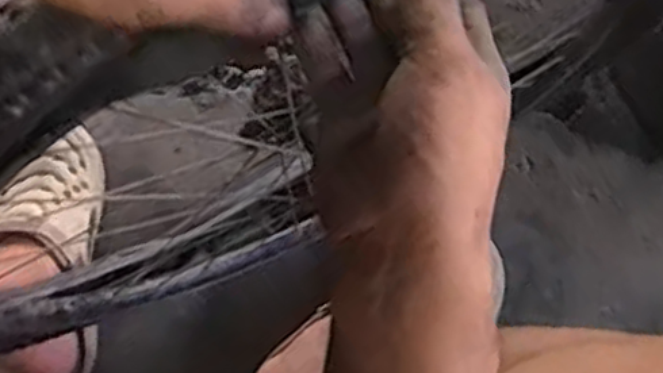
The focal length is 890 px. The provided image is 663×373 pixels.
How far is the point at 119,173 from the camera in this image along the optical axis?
112.9 centimetres

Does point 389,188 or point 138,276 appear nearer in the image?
point 389,188

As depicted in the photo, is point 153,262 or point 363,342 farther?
point 153,262

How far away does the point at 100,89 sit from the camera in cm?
42.1

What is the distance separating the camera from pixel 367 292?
36.3 centimetres

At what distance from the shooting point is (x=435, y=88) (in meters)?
0.350

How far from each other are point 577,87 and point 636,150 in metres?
0.103

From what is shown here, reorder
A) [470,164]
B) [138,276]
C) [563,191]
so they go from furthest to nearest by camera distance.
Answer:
[563,191] > [138,276] > [470,164]

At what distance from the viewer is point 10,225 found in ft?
3.021

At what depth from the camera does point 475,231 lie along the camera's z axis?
35.2 centimetres

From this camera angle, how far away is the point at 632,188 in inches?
38.46

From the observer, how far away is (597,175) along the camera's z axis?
0.994 meters

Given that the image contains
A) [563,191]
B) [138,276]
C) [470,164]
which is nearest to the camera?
[470,164]

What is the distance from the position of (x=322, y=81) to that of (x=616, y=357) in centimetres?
23.6

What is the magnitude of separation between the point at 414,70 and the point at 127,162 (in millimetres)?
811

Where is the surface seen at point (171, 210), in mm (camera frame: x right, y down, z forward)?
(-189, 27, 1106)

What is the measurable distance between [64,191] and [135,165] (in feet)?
0.589

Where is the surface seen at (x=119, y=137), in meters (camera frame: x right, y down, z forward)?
(-0.249, -0.060, 1.104)

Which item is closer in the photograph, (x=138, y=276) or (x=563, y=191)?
(x=138, y=276)

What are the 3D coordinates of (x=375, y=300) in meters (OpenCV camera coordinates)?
(0.018, 0.046, 0.361)

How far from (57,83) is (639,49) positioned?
75.4 cm

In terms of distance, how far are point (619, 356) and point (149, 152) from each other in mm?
739

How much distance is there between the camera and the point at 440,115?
1.142ft
